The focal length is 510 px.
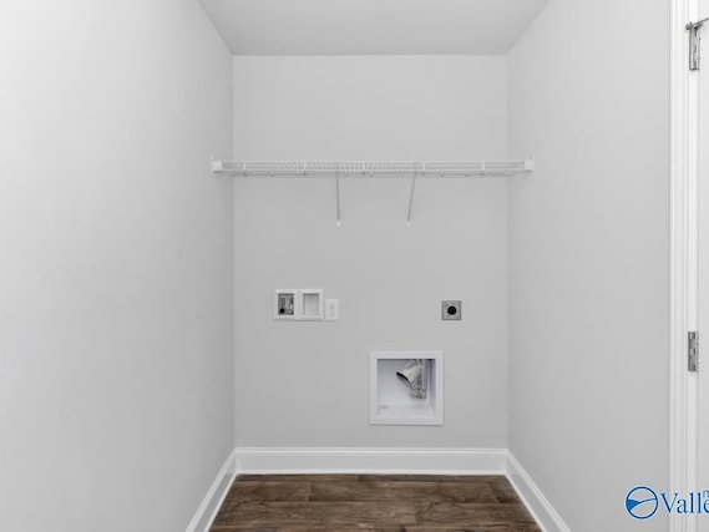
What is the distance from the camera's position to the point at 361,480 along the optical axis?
2879 mm

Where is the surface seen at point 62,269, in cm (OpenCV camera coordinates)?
(-72, 1, 125)

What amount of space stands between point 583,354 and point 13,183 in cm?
196

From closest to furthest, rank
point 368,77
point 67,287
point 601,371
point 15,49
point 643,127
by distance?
1. point 15,49
2. point 67,287
3. point 643,127
4. point 601,371
5. point 368,77

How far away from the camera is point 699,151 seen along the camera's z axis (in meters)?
1.36

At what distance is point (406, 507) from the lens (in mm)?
2582

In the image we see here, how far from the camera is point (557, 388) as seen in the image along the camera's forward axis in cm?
229

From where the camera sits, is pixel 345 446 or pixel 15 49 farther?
pixel 345 446

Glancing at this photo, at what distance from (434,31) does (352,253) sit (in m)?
1.28

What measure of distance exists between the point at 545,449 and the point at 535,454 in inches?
6.0

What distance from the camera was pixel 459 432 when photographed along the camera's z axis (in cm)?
302

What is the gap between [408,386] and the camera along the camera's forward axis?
3.16 metres

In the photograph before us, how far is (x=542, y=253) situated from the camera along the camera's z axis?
8.04ft

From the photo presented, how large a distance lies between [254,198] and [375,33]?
1132mm

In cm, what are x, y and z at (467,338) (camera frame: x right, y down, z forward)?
(68, 43, 301)

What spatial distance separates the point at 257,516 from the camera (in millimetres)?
2512

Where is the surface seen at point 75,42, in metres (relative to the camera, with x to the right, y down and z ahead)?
(-0.71, -0.57, 1.29)

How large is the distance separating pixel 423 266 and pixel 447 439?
104cm

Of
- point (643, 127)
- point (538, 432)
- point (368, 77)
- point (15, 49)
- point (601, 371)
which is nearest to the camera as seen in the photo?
point (15, 49)

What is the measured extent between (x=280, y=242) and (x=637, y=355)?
1.97 m

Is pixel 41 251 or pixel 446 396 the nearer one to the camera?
pixel 41 251

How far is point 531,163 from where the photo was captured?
256 cm
